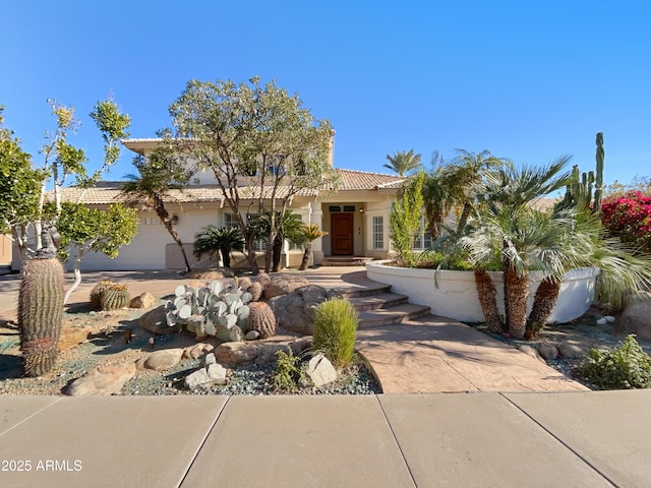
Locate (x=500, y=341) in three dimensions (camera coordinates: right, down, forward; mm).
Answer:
(3158, 1749, 5848)

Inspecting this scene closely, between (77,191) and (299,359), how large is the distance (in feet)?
60.7

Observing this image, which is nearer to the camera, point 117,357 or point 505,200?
point 117,357

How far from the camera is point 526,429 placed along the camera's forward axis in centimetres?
311

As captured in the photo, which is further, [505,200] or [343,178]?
[343,178]

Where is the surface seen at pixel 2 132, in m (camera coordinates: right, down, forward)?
(-5.88, -2.03, 5.91)

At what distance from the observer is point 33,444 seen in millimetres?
2914

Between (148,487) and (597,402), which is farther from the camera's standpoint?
(597,402)

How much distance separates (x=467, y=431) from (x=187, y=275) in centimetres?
1225

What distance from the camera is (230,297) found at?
18.6ft

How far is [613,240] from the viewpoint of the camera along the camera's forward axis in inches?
281

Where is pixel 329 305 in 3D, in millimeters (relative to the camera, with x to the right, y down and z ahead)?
(51, 875, 4621)

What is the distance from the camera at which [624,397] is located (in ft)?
12.2

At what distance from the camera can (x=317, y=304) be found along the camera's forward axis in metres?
6.04

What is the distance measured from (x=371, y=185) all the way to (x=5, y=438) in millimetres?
16269

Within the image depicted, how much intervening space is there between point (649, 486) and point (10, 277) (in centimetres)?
2022

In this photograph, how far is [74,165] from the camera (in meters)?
6.34

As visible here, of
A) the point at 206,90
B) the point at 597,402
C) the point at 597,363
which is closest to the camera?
the point at 597,402

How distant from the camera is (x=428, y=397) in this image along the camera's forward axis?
3750 mm

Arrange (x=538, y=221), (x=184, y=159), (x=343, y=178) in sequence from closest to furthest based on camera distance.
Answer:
(x=538, y=221) → (x=184, y=159) → (x=343, y=178)

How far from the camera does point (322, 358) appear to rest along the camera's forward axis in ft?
14.1

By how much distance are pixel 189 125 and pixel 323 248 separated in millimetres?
10831

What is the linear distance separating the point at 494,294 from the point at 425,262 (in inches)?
102
